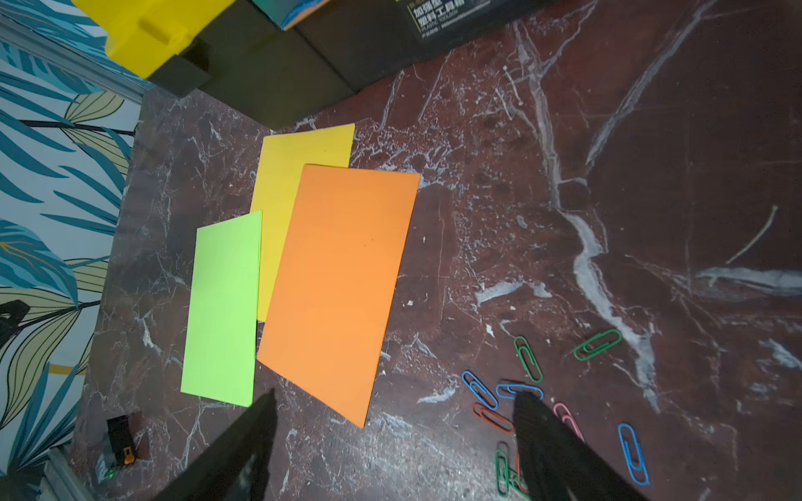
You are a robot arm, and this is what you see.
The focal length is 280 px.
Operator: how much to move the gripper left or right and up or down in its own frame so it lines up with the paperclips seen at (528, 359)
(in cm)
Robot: 8.9 centimetres right, then 6.0 centimetres down
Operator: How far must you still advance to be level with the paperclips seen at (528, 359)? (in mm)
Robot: 75 millimetres
